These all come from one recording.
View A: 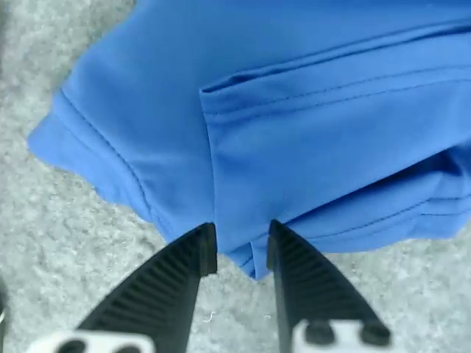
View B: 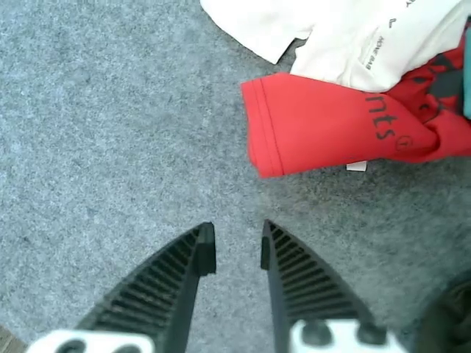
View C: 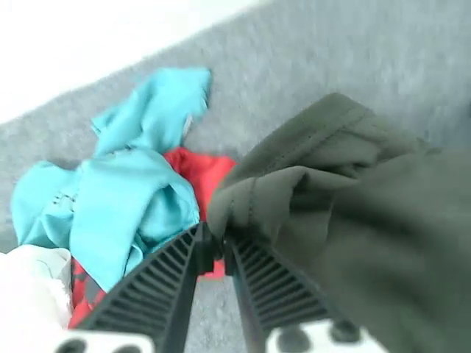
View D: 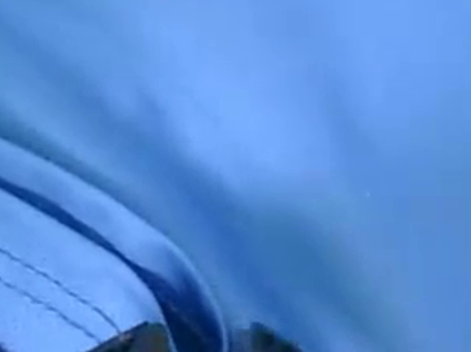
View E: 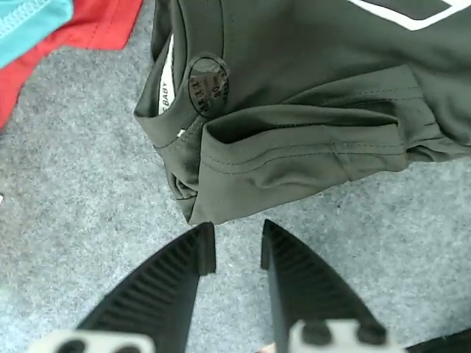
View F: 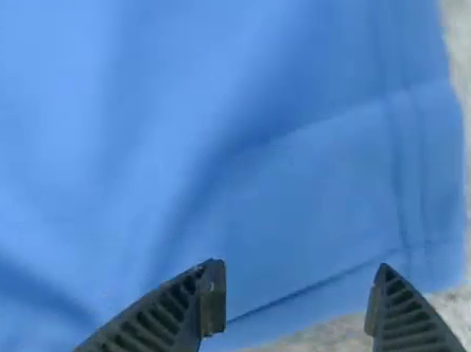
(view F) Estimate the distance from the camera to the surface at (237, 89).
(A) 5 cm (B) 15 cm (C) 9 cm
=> B
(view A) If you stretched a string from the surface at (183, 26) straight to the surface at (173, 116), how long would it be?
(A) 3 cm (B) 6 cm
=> A
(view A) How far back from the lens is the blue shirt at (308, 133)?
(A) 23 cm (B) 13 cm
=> B
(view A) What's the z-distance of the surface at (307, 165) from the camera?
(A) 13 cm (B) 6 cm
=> A
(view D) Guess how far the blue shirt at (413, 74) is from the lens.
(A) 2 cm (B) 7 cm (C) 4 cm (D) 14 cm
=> D
